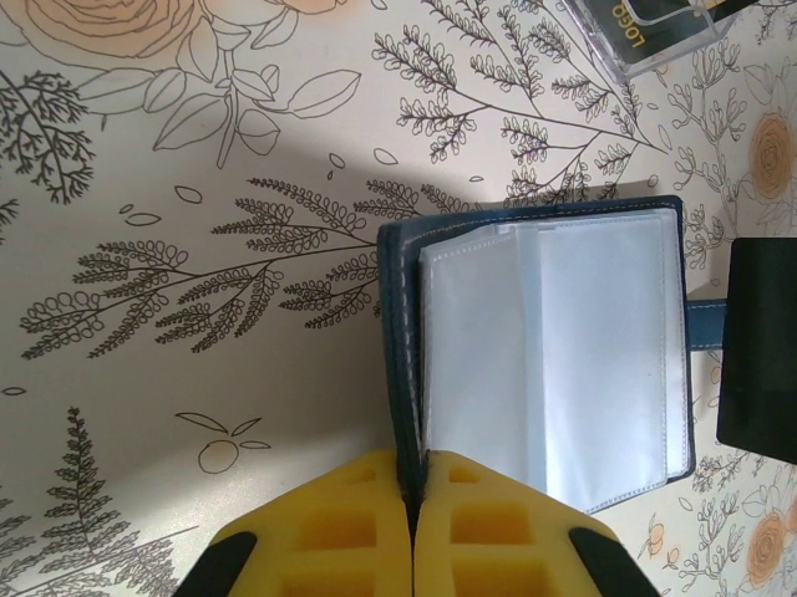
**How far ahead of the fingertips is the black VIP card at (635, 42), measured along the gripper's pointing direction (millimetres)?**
Still 103 millimetres.

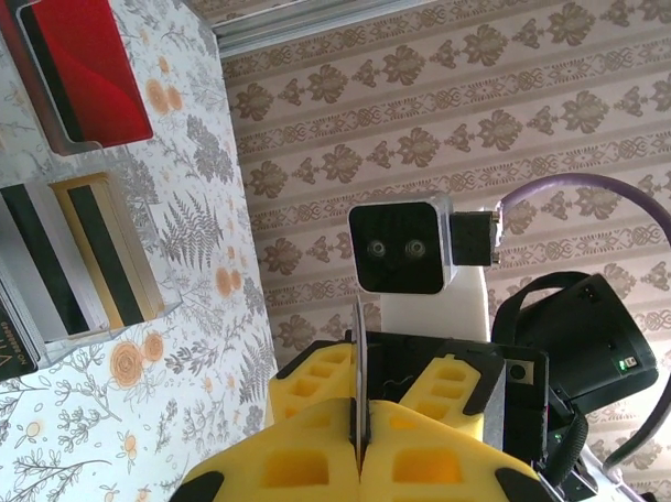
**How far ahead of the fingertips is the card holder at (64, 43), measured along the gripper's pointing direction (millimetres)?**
Still 195 millimetres.

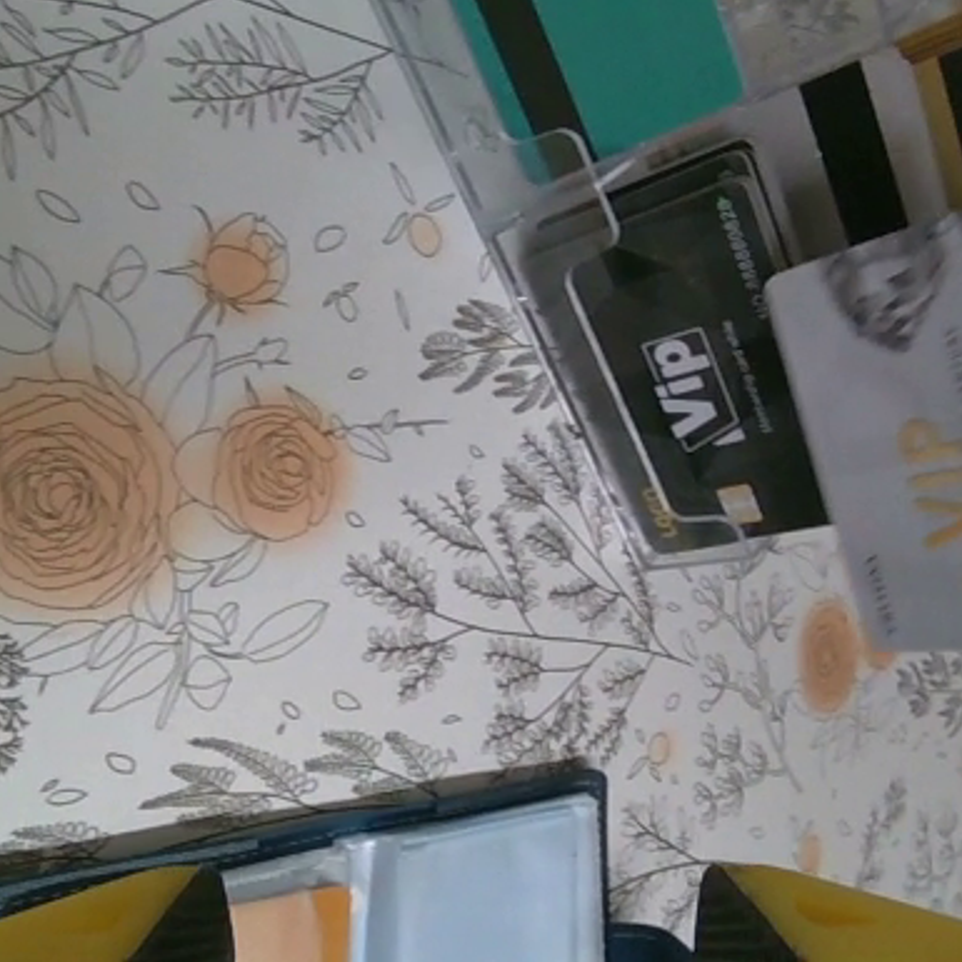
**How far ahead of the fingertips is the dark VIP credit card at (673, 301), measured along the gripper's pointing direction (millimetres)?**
Still 152 millimetres.

